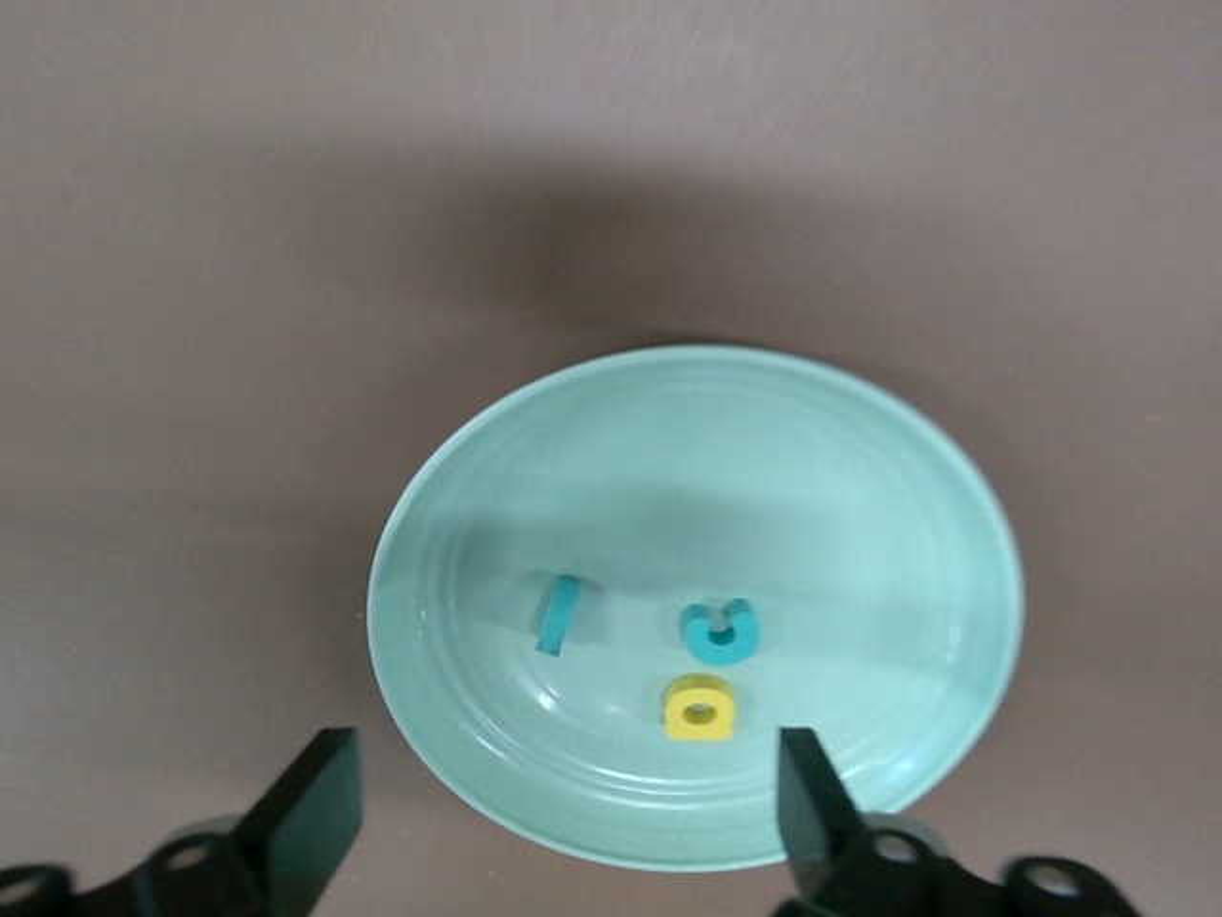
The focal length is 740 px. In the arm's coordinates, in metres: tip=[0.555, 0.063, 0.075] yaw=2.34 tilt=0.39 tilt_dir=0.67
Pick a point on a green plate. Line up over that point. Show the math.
Green plate: pixel (877, 478)
Where the gripper would land: (593, 548)
Error right in the image ≈ 0.085 m
Error up in the image ≈ 0.026 m
Image right, in the arm's axes = (cos(yaw), sin(yaw)) = (cos(2.34), sin(2.34)) = (-0.696, 0.718)
Image up, in the arm's axes = (-sin(yaw), cos(yaw)) = (-0.718, -0.696)
Move = error right × image right + error up × image up = 0.085 × (-0.696, 0.718) + 0.026 × (-0.718, -0.696) = (-0.078, 0.043) m
Target = tip + move = (0.555, 0.063) + (-0.078, 0.043) = (0.477, 0.106) m
Distance to move = √((-0.078)² + 0.043²) = 0.089 m
Lined up before the move (within 0.02 m)? 0.089 ≥ 0.02, so no
